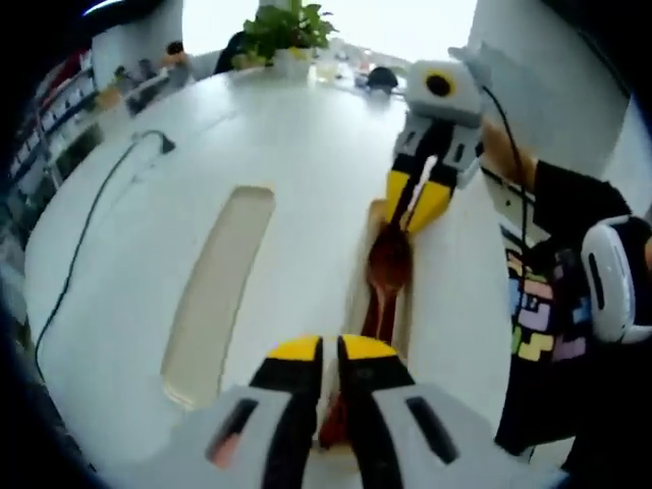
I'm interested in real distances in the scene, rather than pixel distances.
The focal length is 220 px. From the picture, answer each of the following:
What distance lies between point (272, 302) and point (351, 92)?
667mm

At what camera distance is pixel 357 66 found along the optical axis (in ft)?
2.941

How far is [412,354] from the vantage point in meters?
0.155

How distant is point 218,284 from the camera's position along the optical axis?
0.171m

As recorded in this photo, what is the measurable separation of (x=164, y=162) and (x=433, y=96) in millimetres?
415

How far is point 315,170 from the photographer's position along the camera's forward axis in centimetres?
27.9

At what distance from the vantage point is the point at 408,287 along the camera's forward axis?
0.614 ft

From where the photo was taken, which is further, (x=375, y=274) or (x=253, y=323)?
(x=375, y=274)

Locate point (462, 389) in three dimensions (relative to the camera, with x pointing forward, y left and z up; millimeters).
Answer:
(133, -120, -136)

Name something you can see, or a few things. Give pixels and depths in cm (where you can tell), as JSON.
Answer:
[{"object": "black cable", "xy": [79, 245]}, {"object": "white table", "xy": [285, 132], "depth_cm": 34.0}, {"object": "spoon", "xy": [390, 268], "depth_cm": 18.8}, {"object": "potted plant", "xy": [290, 25]}]

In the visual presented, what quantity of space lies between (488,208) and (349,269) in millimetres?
279

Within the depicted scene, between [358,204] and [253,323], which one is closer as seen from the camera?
[253,323]

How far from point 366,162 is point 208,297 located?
27.4cm

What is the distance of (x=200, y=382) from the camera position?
11.8 centimetres

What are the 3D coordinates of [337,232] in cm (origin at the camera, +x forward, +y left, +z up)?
(22.1, -0.6, 1.0)

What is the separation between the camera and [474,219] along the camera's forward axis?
0.867ft

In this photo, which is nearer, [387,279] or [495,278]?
[387,279]

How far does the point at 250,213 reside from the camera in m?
0.222
